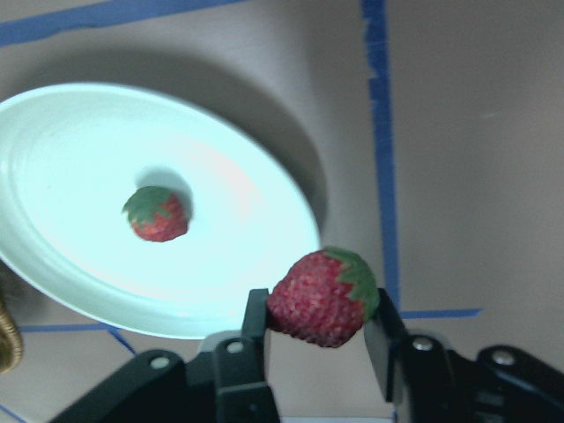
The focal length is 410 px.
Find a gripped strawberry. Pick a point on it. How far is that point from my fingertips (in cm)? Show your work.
Where the fingertips would meet: at (318, 310), depth ≈ 15.9 cm
Gripped strawberry: at (328, 295), depth ≈ 12.7 cm
Forward = object depth - fingertip depth = 12.7 - 15.9 = -3.2 cm
Right of the fingertips ≈ 0.1 cm
Down from the fingertips ≈ -1.2 cm
Total distance = √(forward² + right² + down²) = √((-3.2)² + 0.1² + (-1.2)²) = 3.4 cm
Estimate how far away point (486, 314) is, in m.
0.30
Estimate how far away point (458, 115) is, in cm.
19.5
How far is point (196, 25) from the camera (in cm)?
17.5
